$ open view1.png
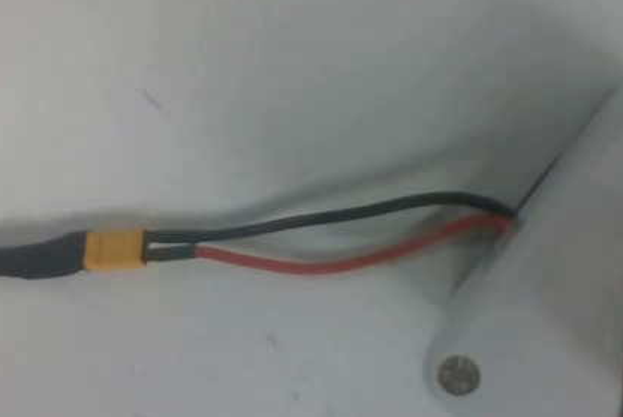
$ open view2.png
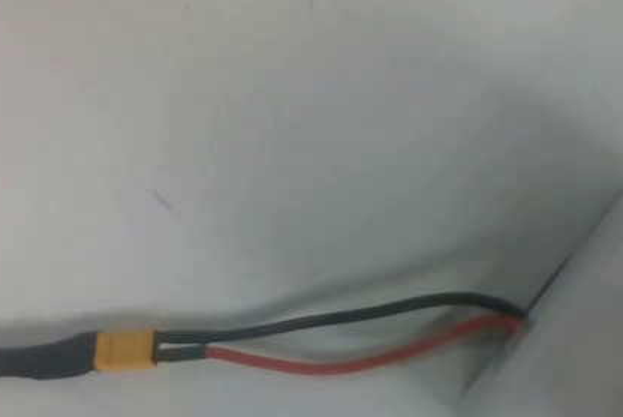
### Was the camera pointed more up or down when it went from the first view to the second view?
up

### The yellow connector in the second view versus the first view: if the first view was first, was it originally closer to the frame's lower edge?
no

